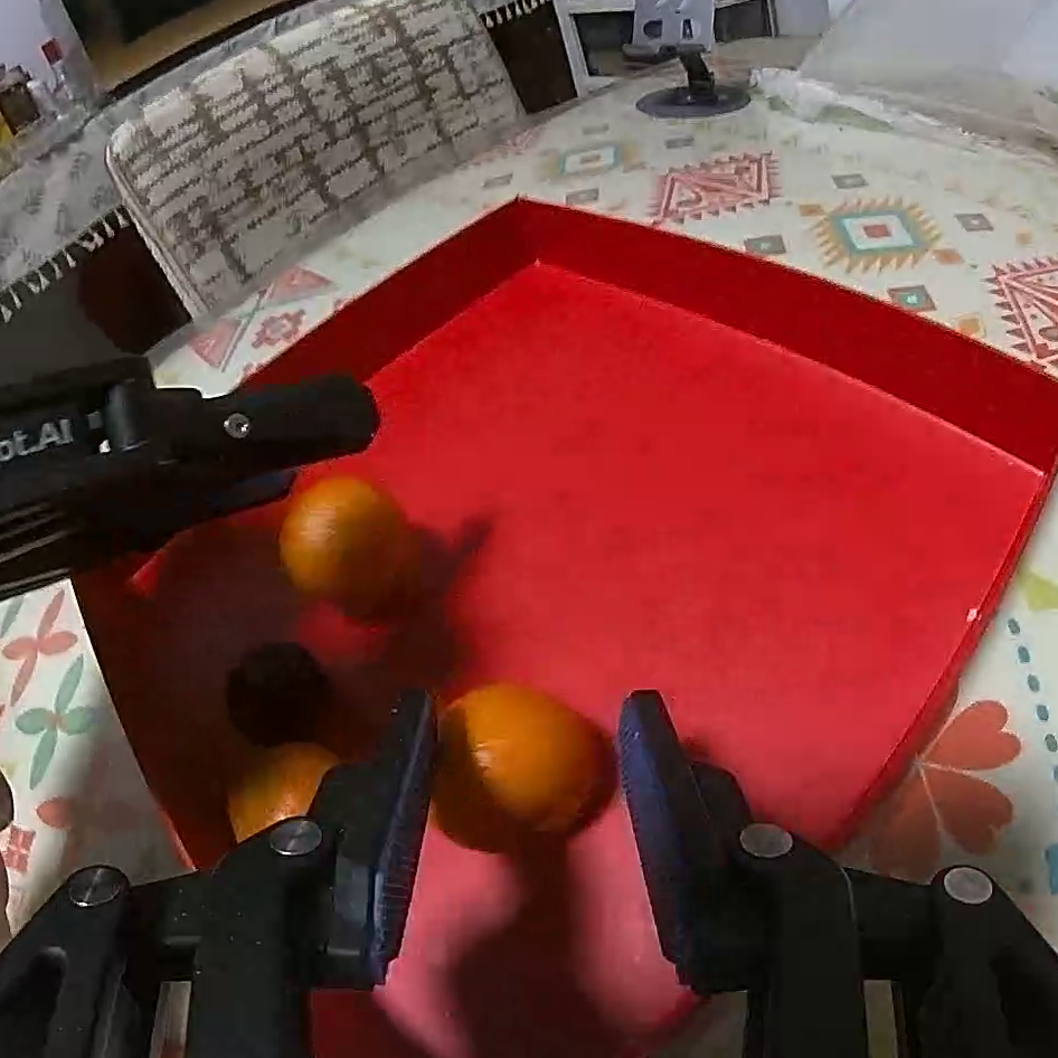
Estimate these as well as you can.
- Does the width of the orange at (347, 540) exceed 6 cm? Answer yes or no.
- no
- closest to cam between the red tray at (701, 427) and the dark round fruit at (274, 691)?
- It's the dark round fruit.
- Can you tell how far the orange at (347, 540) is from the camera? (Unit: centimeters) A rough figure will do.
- The depth is 18 cm.
